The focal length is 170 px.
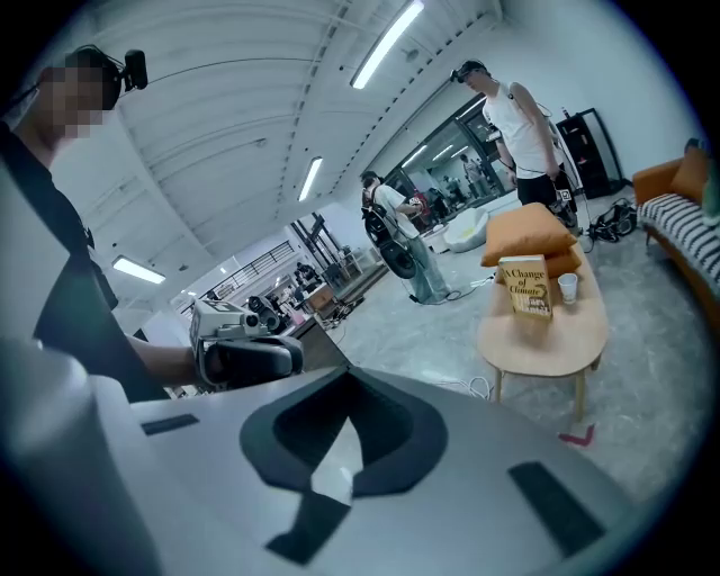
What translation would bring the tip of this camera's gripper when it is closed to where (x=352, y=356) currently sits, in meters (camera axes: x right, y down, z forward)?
(0.009, 0.748, 1.810)

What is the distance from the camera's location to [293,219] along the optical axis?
413.2cm

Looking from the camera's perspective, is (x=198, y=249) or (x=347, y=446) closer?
(x=347, y=446)

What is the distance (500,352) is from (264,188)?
11.407 feet

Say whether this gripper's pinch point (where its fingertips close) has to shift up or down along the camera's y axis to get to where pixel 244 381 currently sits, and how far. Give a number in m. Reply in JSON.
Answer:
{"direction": "down", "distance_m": 0.058}

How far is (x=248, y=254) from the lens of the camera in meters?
3.90

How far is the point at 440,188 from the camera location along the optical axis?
10.988ft

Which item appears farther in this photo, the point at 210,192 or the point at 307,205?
the point at 307,205

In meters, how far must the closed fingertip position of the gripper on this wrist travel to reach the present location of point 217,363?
0.16

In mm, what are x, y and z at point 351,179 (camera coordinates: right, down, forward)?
(-23, -2736, 3866)

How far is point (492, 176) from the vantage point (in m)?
2.08

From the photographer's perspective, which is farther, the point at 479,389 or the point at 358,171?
the point at 358,171

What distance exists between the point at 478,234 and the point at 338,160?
120.66 inches

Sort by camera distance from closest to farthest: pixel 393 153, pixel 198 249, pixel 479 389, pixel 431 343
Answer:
pixel 479 389, pixel 431 343, pixel 198 249, pixel 393 153

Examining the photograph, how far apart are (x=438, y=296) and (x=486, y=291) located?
53.1 cm

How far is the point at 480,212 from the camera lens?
224.7cm

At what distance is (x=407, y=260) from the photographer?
1746 millimetres

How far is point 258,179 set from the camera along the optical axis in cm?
220.5

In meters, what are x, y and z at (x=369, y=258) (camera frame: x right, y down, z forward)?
(0.504, -0.881, 4.977)

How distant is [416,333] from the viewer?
160.0 centimetres

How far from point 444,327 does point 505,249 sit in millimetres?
1042

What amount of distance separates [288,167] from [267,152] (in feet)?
2.02

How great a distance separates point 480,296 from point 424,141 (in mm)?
3264

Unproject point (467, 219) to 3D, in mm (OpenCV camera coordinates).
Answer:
(1942, -1150, 2446)

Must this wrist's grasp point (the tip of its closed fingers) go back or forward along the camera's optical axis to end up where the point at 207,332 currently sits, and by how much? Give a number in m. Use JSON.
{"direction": "forward", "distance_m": 0.062}

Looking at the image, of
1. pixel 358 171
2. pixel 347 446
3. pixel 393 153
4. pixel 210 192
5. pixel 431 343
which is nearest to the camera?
pixel 347 446

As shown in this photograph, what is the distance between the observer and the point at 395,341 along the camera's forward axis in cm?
169.7
